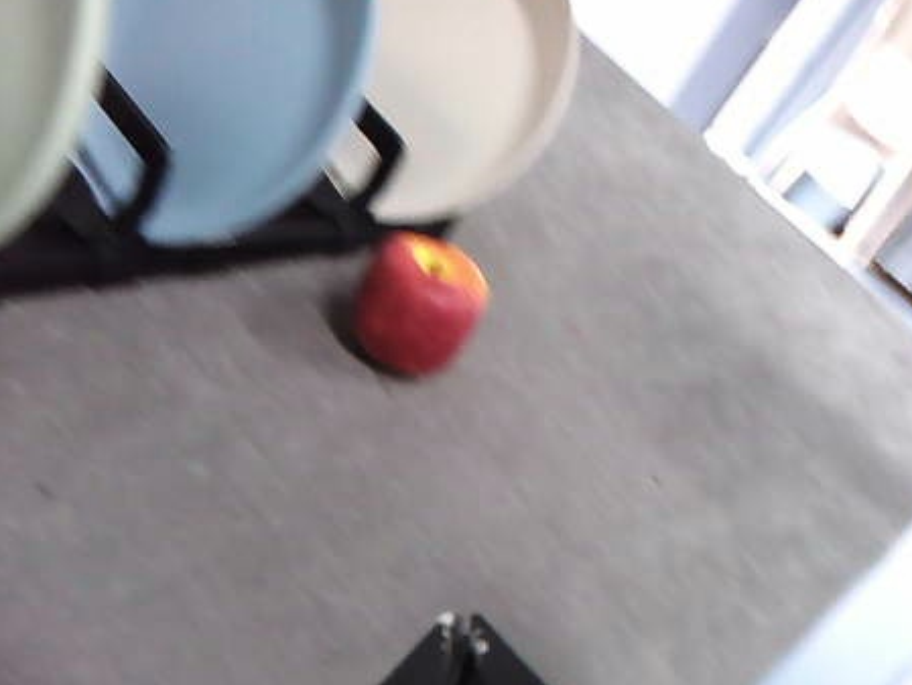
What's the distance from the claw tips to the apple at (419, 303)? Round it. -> Roughly 0.36 m
